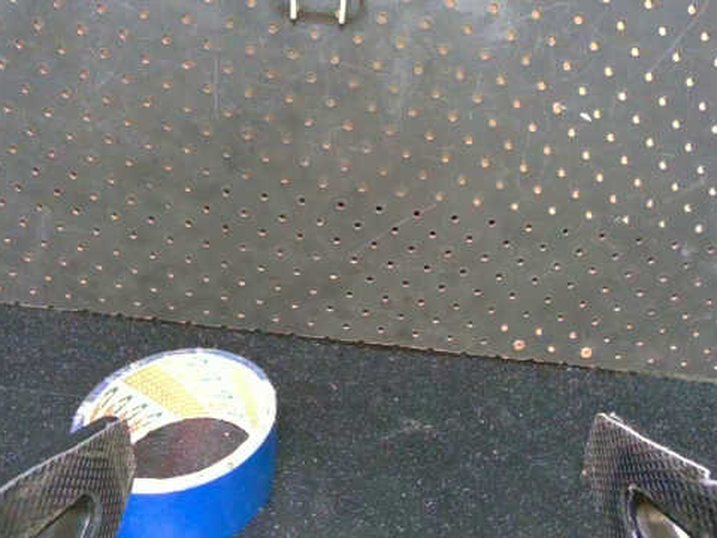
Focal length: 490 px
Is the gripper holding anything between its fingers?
No, the fingers are apart with nothing gripped between them.
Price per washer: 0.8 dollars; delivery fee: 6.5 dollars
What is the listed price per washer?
0.8 dollars
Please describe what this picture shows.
A roll of blue tape sits on a dark speckled surface in front of a grey panel full of small holes, with two textured gripper fingers at the lower corners.
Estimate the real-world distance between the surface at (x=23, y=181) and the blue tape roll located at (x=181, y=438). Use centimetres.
Straight line: 21.2 centimetres.
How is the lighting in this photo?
The scene is well lit, with some pale areas looking washed out.
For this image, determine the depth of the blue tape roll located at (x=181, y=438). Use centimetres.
Maybe 27.5 centimetres.
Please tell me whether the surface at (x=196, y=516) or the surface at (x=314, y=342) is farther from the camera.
Farther: the surface at (x=314, y=342)
